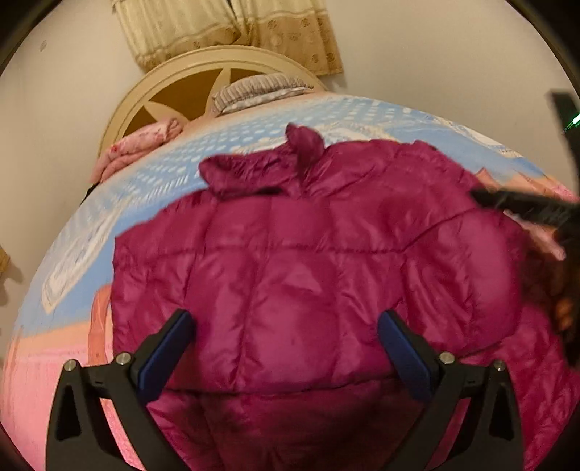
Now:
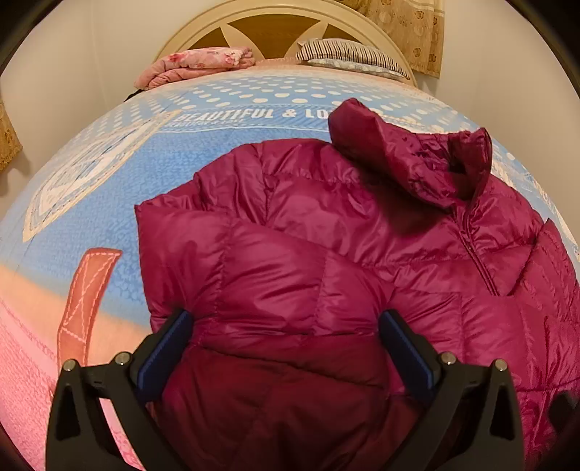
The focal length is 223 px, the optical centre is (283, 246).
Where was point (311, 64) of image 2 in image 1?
[226, 113]
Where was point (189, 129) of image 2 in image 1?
[138, 209]
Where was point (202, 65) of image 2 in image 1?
[139, 147]
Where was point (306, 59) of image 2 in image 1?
[221, 109]
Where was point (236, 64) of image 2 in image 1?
[165, 138]
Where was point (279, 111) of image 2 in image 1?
[192, 175]
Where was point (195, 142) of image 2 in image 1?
[144, 217]
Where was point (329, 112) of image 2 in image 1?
hidden
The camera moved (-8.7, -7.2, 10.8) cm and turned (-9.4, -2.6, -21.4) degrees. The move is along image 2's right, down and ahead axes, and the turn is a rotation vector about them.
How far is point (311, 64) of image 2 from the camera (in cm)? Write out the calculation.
Match in image 1: (226, 113)
Lens distortion: too large to triangulate
Estimated depth: about 81.9 cm
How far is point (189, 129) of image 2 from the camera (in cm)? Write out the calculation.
Match in image 1: (138, 209)
Lens distortion: too large to triangulate
Estimated depth: about 25.7 cm
